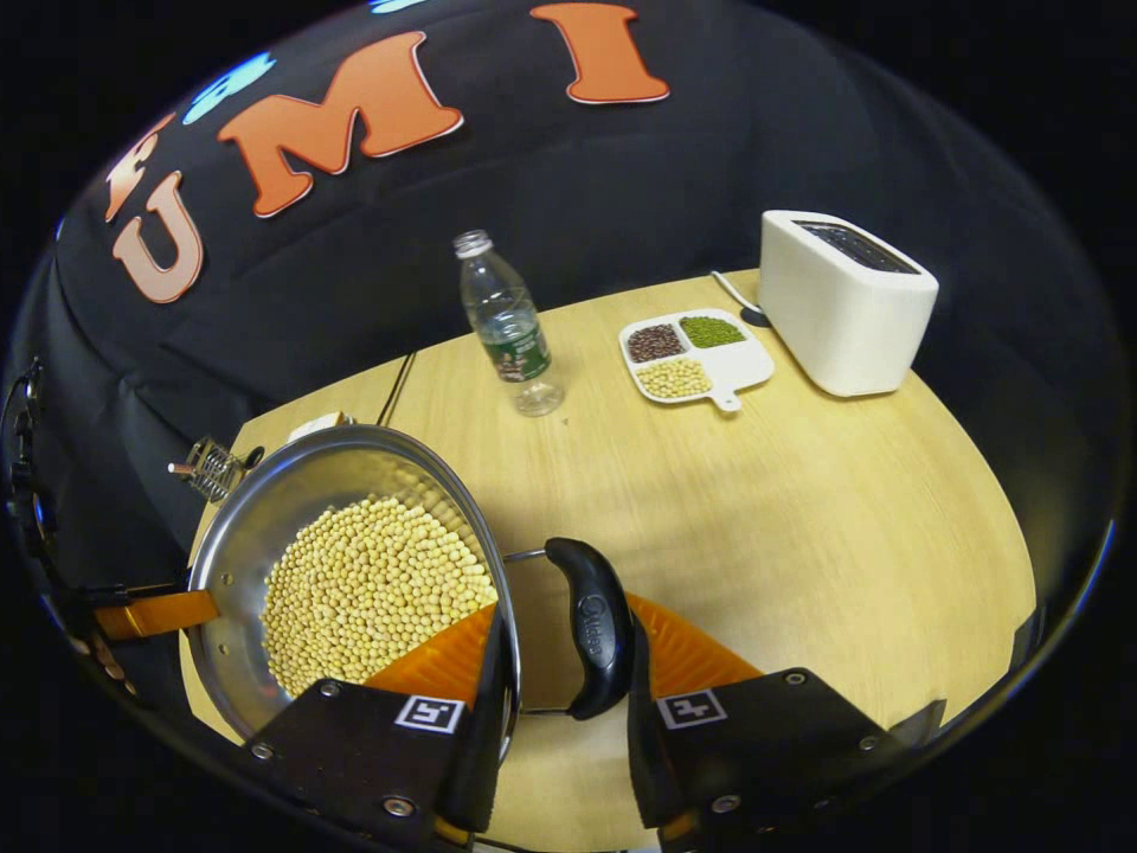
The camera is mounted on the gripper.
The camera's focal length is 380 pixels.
For an observer opposite the camera and looking at it, does the white toaster appear to the right of the bottle seen at [496, 297]? -> no
Quick one: tapping the white toaster to move it nearer the bottle seen at [496, 297]. left or right side, as seen in the image? -> right
